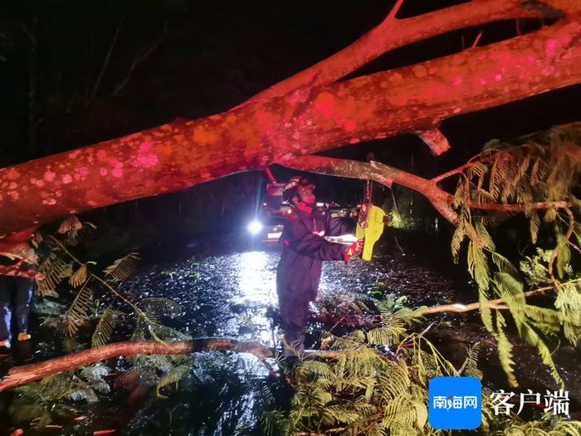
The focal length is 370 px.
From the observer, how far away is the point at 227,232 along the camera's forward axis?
1620 cm

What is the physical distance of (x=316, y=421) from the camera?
119 inches

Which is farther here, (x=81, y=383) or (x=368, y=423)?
(x=81, y=383)

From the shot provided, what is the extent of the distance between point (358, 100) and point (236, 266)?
8288 millimetres

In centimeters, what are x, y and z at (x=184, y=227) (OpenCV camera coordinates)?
(-478, 41, 1684)

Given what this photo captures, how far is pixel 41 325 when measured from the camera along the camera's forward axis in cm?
563

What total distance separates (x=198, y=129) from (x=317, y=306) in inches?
202

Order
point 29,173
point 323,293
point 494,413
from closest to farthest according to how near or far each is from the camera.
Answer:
point 29,173
point 494,413
point 323,293

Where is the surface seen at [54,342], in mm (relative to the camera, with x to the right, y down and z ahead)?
(-3290, 1735, 5191)

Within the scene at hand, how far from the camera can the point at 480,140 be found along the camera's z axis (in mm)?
12094

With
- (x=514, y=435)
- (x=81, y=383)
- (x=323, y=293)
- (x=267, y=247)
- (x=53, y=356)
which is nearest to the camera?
(x=514, y=435)

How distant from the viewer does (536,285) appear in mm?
3451

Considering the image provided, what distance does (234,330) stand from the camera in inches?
217

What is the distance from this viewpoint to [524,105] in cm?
1001

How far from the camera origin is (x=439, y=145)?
7.00 ft

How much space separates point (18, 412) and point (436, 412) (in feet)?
12.4

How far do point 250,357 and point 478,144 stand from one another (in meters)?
10.7

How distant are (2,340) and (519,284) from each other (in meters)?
6.00

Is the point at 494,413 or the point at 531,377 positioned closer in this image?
the point at 494,413

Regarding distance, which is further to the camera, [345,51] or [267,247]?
[267,247]

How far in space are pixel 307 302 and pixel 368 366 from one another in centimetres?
142

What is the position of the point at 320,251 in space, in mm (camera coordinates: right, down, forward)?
(323, 354, 3969)

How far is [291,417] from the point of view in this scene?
9.45 ft
